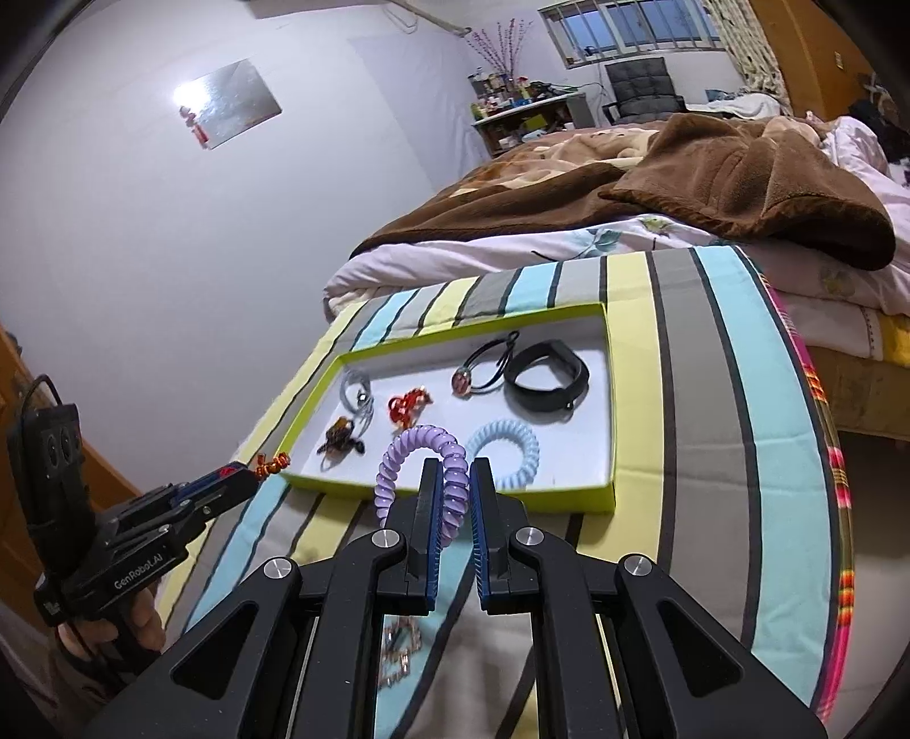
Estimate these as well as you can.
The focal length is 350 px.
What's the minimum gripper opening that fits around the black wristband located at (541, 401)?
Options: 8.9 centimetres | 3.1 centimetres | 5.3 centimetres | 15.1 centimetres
5.3 centimetres
